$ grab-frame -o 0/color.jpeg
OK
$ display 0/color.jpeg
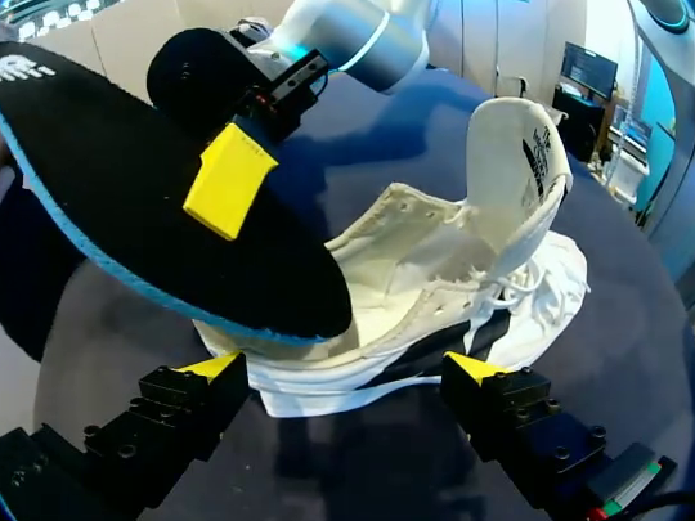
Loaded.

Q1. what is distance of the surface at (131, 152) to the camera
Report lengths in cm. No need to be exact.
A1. 6 cm.

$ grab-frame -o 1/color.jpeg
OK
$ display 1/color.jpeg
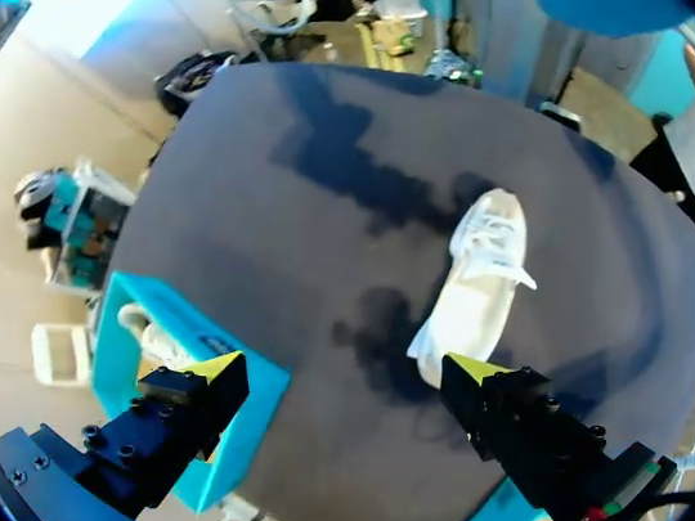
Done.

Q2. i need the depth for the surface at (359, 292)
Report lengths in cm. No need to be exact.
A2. About 41 cm from the camera.

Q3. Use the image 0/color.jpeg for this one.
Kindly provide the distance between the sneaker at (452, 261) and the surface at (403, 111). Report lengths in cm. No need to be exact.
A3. roughly 45 cm

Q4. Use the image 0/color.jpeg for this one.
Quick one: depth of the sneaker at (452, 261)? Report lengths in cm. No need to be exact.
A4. It's 16 cm away.

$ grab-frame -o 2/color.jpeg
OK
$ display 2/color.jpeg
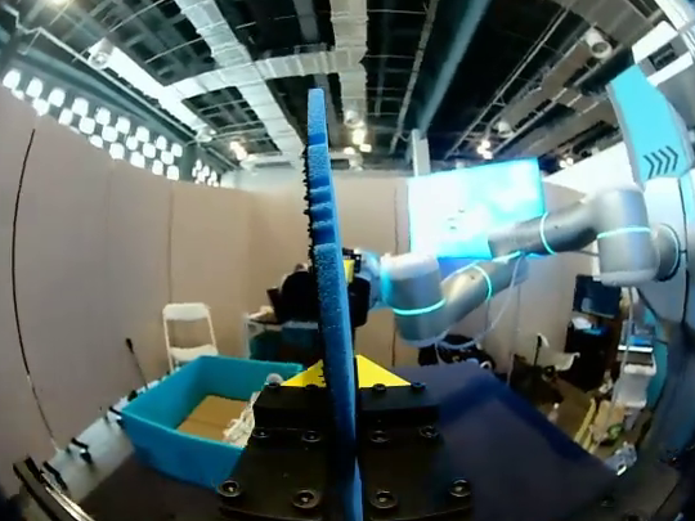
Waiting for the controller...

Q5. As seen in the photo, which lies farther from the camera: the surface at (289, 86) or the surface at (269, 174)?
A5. The surface at (269, 174) is further.

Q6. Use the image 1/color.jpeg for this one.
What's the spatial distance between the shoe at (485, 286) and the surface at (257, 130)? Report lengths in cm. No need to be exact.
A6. Around 54 cm, point to point.

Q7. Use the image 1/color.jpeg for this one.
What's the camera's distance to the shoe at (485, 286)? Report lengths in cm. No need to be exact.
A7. Around 33 cm.

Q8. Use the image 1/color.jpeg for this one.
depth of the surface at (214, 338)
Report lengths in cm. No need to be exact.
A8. Looks like 39 cm.

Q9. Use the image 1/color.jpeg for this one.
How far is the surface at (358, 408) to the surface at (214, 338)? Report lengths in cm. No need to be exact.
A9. Roughly 25 cm in a straight line.

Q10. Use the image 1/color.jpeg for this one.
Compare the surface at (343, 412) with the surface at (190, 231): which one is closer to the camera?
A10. The surface at (343, 412), I think.

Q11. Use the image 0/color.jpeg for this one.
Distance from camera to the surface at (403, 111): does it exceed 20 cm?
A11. yes

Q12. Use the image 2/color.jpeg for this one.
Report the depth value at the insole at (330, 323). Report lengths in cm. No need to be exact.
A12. The camera is 7 cm from the insole at (330, 323).

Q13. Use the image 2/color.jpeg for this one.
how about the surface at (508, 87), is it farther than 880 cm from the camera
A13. no

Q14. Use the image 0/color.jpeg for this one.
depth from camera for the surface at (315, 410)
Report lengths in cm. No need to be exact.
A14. It's roughly 17 cm from the lens.

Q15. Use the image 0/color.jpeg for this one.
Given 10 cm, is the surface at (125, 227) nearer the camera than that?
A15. yes

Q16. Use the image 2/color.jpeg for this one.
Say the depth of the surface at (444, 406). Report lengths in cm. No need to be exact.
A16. Close to 66 cm.

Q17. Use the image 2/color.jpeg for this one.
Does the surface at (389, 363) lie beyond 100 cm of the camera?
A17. yes

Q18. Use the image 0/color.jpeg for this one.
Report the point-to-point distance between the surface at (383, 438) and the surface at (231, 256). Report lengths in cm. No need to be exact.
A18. Close to 16 cm.

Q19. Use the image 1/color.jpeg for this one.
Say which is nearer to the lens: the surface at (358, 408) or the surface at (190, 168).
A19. The surface at (358, 408), it seems.

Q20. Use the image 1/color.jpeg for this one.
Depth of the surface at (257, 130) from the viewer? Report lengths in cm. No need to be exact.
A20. Somewhere near 54 cm.

